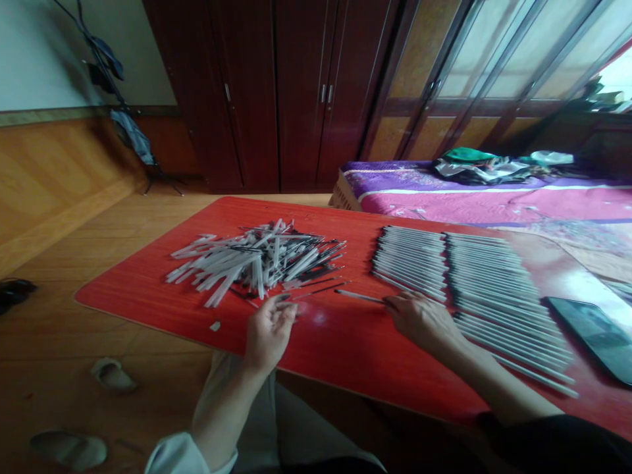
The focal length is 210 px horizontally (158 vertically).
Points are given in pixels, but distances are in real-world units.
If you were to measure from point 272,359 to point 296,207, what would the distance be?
0.532 meters

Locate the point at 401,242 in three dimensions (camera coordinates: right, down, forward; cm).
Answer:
(20.9, 1.7, 54.1)

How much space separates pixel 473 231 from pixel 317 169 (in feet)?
5.383

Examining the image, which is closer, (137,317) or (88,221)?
(137,317)

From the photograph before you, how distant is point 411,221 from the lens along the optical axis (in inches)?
25.35

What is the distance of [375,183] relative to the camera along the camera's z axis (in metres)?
1.314

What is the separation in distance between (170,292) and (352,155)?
1.943 m

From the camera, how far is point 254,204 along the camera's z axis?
2.210ft

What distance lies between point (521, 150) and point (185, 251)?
112.07 inches

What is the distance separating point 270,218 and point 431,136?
6.381ft

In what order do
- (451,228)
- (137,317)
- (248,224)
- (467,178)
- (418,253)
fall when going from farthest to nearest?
(467,178), (451,228), (248,224), (418,253), (137,317)

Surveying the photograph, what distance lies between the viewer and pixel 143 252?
450 millimetres

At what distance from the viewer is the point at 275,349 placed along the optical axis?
25.8 cm

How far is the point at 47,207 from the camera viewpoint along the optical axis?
1304 millimetres

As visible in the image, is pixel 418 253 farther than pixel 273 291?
Yes

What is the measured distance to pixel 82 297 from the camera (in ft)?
1.147

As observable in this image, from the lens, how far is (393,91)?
1490 mm

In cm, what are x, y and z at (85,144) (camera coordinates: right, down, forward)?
(-187.3, -100.5, 144.0)

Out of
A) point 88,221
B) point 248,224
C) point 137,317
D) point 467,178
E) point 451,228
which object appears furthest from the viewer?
point 88,221

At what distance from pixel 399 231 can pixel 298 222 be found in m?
0.276

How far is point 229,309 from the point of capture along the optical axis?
35.1 centimetres

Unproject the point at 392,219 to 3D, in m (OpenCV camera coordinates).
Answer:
(0.226, -0.069, 0.648)

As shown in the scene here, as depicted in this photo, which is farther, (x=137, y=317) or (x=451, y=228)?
(x=451, y=228)
